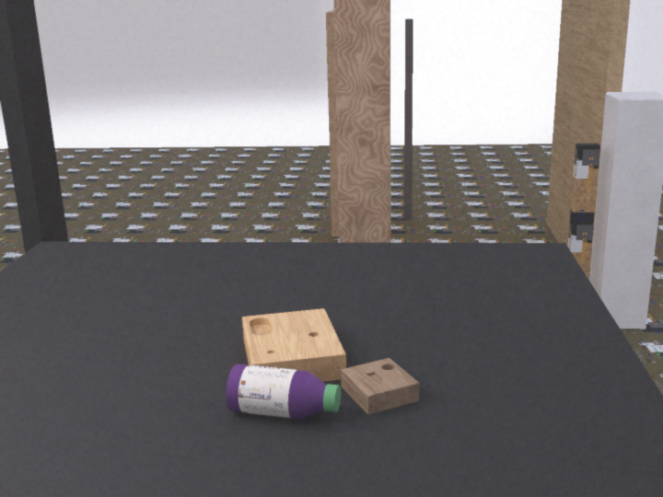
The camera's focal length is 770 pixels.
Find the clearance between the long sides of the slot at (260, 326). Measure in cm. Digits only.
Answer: 2.8
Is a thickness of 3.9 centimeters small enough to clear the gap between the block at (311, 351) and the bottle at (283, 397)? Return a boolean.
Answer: False
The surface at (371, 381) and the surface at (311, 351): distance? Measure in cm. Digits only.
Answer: 9.6
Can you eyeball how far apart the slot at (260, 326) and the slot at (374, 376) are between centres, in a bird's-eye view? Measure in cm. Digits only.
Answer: 19.7
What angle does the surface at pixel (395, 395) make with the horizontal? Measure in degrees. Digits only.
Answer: 90
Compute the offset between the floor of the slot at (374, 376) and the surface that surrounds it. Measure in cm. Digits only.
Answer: 0.4
